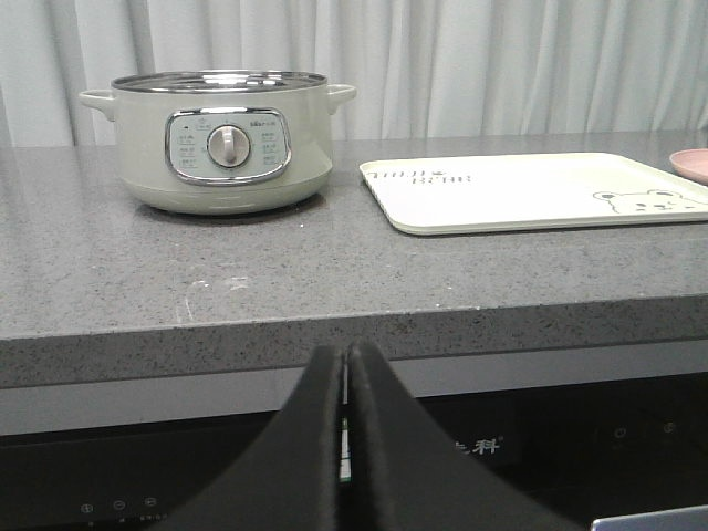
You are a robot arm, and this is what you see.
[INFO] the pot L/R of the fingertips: left
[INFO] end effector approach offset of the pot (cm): 42.0
